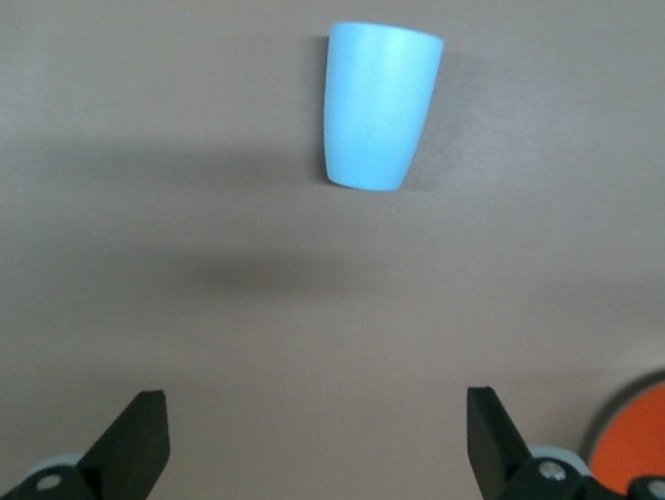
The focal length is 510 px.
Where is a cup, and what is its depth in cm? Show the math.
Position in the image: (381, 71)
Endpoints: (362, 188), (389, 25)
Apparent span = sqrt((389 - 362)**2 + (188 - 25)**2) = 165 px
True span ~ 10.6 cm
Depth = focal length * true span / apparent span = 510 * 10.6 / 165 = 32.8 cm
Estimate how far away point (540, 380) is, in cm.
41.0
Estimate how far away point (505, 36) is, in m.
0.377
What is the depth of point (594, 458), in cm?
40.0
